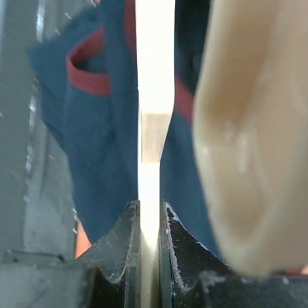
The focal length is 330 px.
> If I'm looking through this camera, how far away is the spot at (178, 191), in centimeters?
28.8 cm.
> If I'm looking through this camera, how far away is the spot at (45, 203), in centimeters?
37.0 cm.
> If I'm looking through this camera, how far away is the spot at (100, 244), in centimeters?
9.2 cm.
> If I'm looking through this camera, how far away is the spot at (83, 172), in centimeters?
31.6 cm.
> If I'm looking through this camera, how far away is the spot at (52, 177), in centimeters?
37.1 cm.
> If I'm looking through this camera, how far away is the spot at (78, 192), in centimeters?
32.3 cm.
> What's the depth to the spot at (30, 133), in centimeters?
37.6 cm.
> Find the real distance, not the image one, between the spot at (83, 172) and the spot at (45, 203). (in centimeters)
8.7 cm.
